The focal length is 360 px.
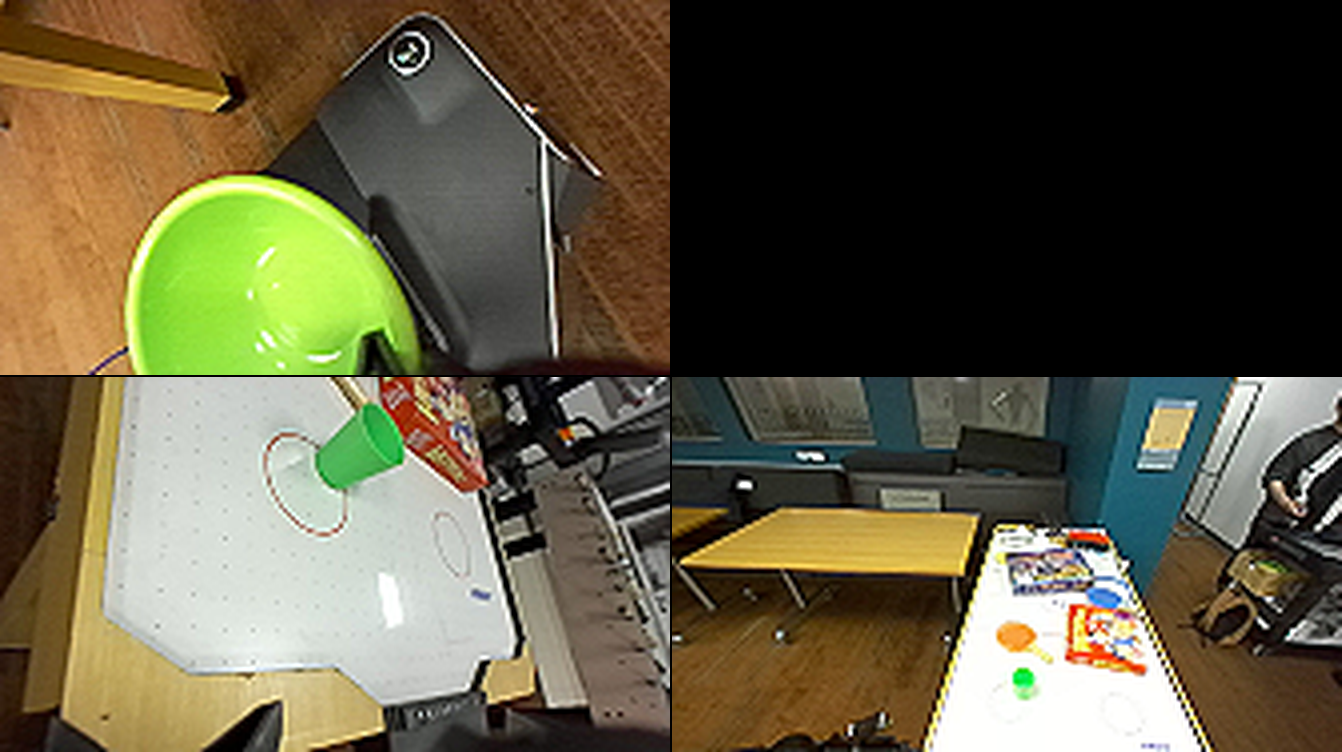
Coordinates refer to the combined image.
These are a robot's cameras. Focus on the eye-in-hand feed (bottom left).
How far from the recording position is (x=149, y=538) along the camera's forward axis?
272 millimetres

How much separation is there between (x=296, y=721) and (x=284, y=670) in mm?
46

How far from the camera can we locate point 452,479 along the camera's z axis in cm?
72.5

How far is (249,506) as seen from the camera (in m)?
0.35

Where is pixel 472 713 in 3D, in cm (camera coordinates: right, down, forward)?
(20.0, 21.8, 52.6)

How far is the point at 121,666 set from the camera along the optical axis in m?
0.24

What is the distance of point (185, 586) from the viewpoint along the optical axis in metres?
0.28

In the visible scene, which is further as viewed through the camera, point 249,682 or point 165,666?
point 249,682

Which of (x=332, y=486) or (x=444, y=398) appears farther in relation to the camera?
(x=444, y=398)

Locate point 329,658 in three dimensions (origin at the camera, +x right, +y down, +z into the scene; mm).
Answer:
(-6, 95, 367)

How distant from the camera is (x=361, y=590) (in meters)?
0.43

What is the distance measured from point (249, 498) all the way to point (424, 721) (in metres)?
0.33

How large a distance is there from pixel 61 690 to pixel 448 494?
0.67 metres

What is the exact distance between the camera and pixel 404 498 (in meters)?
0.58

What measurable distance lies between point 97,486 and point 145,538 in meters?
0.05

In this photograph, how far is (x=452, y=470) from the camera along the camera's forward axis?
70.3 cm

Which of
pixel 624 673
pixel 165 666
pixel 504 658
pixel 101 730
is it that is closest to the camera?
pixel 101 730
